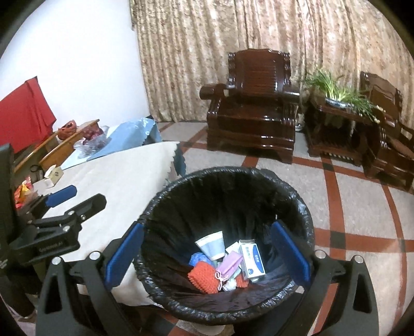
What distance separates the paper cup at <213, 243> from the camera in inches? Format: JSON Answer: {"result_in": 16.7}
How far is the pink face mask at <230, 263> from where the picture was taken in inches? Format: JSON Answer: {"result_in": 14.7}
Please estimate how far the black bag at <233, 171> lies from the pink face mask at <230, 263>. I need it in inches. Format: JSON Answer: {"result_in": 9.5}
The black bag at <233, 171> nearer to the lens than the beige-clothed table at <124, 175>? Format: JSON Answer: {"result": true}
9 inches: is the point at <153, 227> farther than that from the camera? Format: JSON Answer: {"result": true}
